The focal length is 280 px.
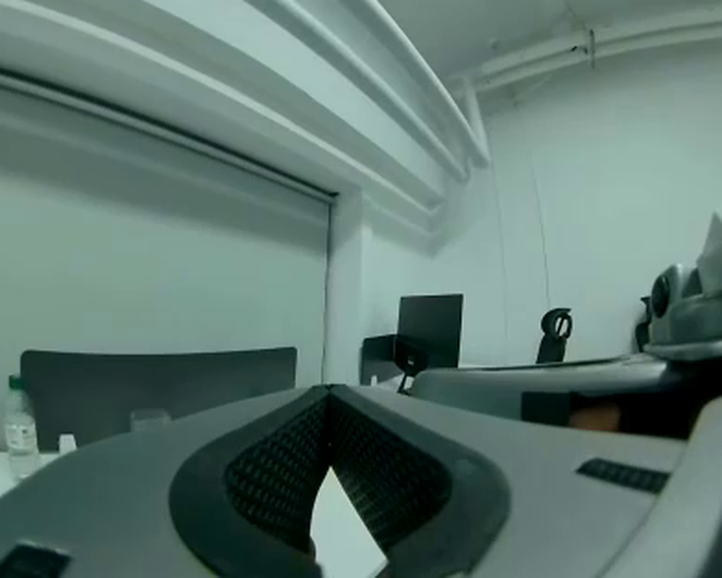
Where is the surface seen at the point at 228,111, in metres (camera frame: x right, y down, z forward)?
(-0.449, -0.607, 0.769)

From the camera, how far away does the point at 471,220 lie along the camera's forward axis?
80.67 inches

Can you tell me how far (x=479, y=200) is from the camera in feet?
6.66

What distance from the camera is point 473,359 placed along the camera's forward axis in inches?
77.92

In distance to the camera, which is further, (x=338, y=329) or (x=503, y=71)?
(x=503, y=71)

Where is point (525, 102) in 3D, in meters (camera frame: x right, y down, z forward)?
(1.386, -1.449, 1.828)

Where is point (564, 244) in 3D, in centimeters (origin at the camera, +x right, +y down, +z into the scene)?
(138.7, -26.2, 170.3)

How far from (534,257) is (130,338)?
224.8 centimetres

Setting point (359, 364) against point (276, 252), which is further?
point (359, 364)

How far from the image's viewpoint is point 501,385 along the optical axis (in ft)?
0.31

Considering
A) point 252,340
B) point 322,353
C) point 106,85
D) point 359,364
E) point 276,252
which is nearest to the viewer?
point 106,85

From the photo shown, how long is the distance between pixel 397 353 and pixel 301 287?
22.90 inches

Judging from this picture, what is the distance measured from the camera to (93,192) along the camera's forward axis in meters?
0.59

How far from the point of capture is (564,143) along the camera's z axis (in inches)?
66.25

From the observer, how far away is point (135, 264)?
71.9 centimetres

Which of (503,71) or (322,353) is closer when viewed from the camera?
(322,353)

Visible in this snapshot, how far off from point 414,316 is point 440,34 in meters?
2.07

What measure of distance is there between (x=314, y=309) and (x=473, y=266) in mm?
1269

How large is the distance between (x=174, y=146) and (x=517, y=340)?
7.286ft

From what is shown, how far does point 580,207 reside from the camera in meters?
1.64

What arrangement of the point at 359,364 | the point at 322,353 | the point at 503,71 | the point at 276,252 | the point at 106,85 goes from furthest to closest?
the point at 503,71, the point at 322,353, the point at 359,364, the point at 276,252, the point at 106,85

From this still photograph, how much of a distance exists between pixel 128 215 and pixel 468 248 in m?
2.07

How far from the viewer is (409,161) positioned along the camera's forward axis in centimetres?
163.9
